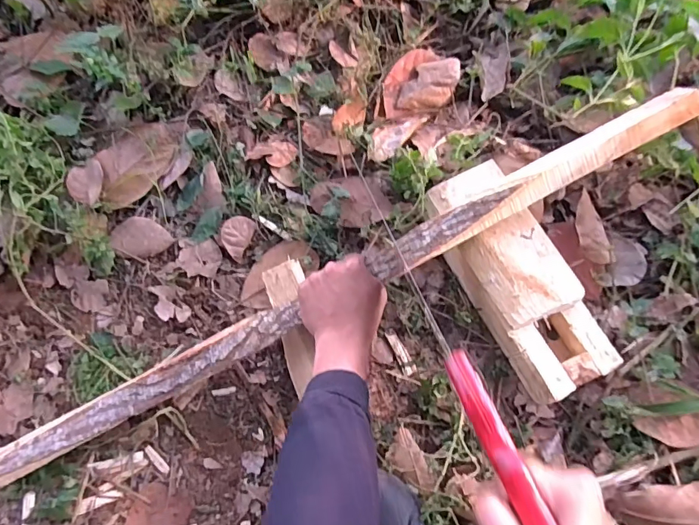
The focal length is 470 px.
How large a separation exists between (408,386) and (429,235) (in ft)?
0.593

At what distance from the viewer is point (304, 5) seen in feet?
2.140

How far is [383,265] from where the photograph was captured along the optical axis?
0.513 metres

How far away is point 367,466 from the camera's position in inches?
13.48

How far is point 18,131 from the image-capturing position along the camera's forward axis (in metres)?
0.557

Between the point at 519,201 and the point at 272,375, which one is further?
the point at 272,375

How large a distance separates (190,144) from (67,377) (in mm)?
317

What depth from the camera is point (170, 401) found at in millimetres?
534

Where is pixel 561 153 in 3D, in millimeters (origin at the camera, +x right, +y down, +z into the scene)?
(226, -117, 505)

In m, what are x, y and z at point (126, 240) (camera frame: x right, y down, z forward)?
(-0.276, -0.027, 0.568)

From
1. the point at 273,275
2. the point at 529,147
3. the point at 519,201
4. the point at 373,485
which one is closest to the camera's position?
the point at 373,485

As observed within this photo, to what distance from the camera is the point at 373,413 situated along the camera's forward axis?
1.783 ft

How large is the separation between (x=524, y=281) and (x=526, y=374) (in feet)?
0.329

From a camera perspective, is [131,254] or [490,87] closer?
[131,254]

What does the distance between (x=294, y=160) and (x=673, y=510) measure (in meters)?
0.550

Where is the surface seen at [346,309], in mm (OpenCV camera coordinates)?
(-3, 48, 482)

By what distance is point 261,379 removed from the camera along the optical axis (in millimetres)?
550

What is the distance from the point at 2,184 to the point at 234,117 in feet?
0.910

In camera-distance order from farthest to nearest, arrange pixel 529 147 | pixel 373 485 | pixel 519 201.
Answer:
1. pixel 529 147
2. pixel 519 201
3. pixel 373 485

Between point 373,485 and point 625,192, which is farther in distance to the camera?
point 625,192

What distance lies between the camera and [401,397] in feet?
1.804

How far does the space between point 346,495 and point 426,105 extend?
50.6 centimetres

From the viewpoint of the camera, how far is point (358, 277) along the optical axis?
49.2 centimetres
